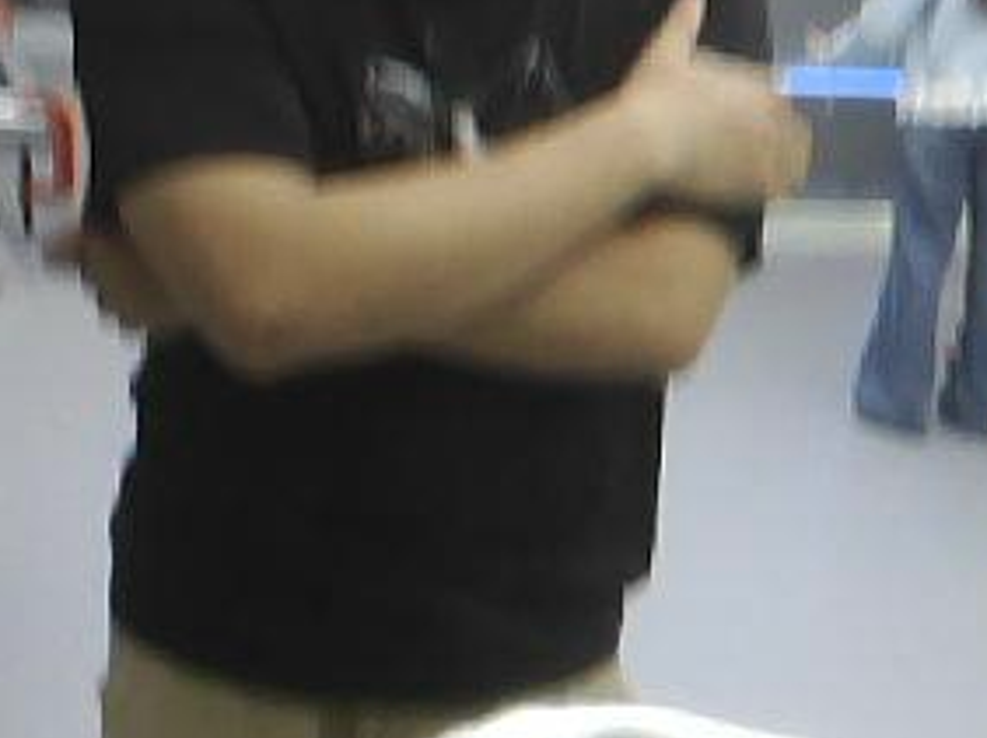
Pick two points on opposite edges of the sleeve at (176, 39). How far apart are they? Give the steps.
Physical size ≈ 9.2 cm
Endpoints: (78, 67), (267, 15)
Apparent size = sqrt((267 - 78)^2 + (67 - 15)^2) = 196 px
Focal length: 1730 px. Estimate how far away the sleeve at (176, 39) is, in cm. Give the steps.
Depth = focal length * physical size / apparent size = 1730 * 9.2 / 196 = 81.2 cm
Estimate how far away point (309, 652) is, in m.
0.95
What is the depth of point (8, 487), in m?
3.39
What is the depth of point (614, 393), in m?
0.96
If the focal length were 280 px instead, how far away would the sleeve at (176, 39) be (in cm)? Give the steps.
Depth = focal length * physical size / apparent size = 280 * 9.2 / 196 = 13.1 cm
